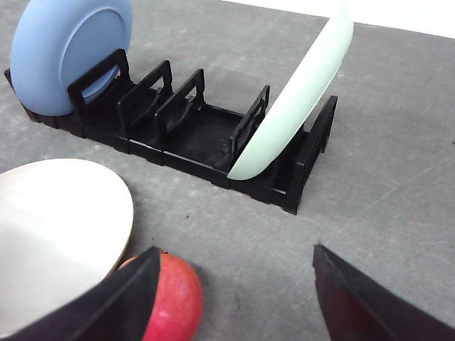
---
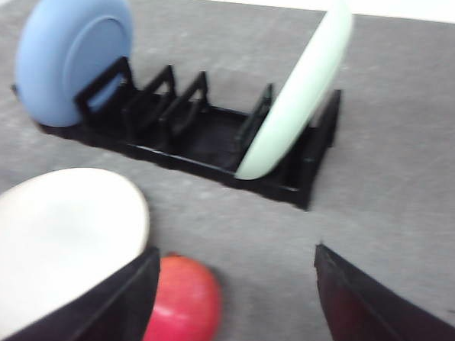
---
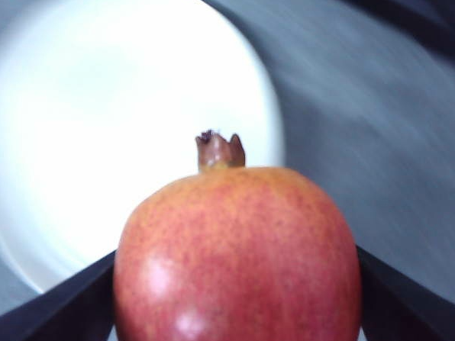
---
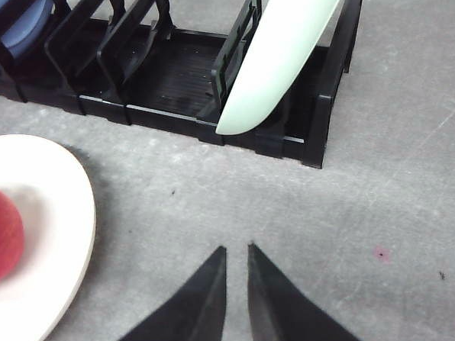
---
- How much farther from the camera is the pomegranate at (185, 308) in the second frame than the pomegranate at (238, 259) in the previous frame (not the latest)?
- 17 cm
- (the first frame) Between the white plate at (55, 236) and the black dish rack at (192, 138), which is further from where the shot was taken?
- the black dish rack
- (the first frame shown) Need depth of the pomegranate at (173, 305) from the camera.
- ~25 cm
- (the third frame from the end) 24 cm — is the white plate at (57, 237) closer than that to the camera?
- no
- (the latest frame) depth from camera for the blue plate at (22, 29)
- ~34 cm
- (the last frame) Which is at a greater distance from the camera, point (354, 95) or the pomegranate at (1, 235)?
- point (354, 95)
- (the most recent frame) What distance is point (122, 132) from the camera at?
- ~32 cm
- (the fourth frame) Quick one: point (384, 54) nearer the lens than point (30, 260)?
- no
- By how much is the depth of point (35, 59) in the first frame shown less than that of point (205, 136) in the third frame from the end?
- 10 cm
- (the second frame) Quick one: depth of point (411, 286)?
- ~30 cm
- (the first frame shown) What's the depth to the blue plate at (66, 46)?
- ~37 cm
